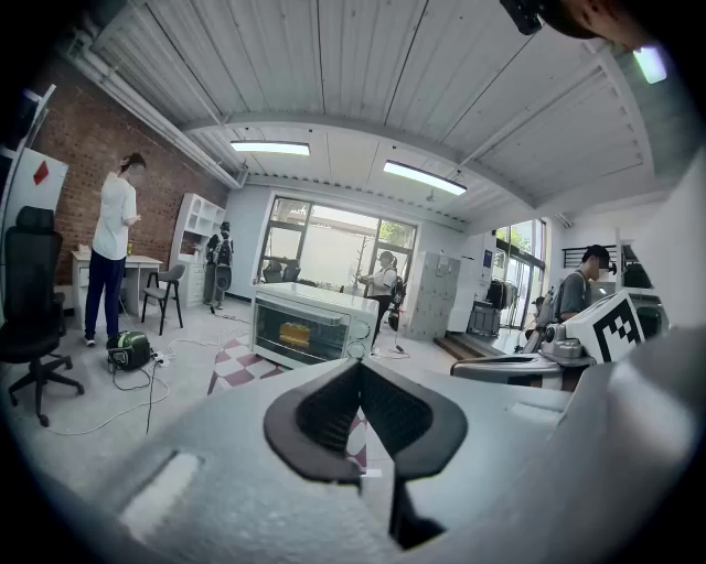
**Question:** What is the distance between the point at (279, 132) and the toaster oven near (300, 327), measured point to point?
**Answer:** Measured point to point, the point at (279, 132) and the toaster oven near (300, 327) are 9.0 ft apart.

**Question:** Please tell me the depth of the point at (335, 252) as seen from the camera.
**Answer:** In this image, the depth of the point at (335, 252) is roughly 11.9 ft.

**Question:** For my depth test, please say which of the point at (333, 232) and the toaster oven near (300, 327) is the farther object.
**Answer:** Checking the point at (333, 232) against the toaster oven near (300, 327), the farther from the camera turns out to be the point at (333, 232).

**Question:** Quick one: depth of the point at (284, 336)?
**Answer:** The depth of the point at (284, 336) is 1.8 ft.

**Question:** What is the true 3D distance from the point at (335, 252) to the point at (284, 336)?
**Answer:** The point at (335, 252) and the point at (284, 336) are 10.5 ft apart.

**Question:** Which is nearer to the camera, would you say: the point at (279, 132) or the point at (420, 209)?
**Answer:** The point at (279, 132) and the point at (420, 209) differ in depth, and the closer of them is the point at (279, 132).

